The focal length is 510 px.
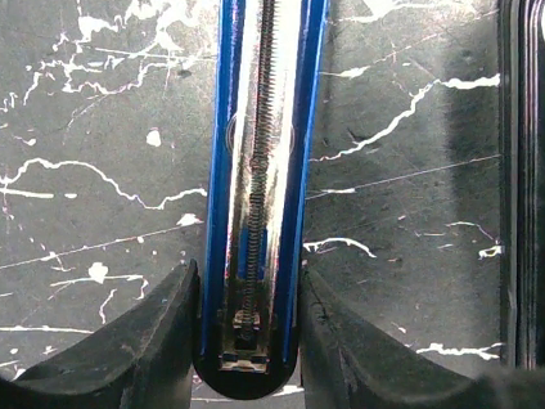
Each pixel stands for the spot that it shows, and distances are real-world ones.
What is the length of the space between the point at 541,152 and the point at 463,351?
6.5 cm

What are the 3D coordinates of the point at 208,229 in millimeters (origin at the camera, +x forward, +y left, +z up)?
(125, 16, -6)

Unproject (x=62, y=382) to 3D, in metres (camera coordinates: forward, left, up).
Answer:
(0.065, 0.028, -0.023)

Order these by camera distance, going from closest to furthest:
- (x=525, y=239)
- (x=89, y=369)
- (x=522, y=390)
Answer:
(x=522, y=390) → (x=89, y=369) → (x=525, y=239)

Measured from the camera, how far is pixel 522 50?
0.132 metres

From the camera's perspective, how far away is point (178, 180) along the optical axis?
15.4cm

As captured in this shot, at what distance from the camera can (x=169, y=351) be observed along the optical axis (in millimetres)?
98

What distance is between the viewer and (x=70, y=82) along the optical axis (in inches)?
5.91

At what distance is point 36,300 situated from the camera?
0.168m

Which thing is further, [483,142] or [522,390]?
[483,142]

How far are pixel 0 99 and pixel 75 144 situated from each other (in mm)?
27

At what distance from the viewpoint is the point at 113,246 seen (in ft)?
0.527

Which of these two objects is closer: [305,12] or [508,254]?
[305,12]

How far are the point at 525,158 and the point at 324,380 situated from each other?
8.6 cm

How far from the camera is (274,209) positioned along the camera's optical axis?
0.123 m

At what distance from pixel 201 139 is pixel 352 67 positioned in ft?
0.158

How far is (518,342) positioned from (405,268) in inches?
1.56

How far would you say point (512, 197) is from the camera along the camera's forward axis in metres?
0.143

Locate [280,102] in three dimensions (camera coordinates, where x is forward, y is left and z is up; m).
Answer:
(0.118, -0.002, 0.024)

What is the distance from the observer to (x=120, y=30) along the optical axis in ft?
0.477

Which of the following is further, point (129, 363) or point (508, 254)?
point (508, 254)

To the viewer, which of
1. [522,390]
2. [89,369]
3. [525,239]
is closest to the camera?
[522,390]

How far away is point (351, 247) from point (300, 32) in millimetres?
67
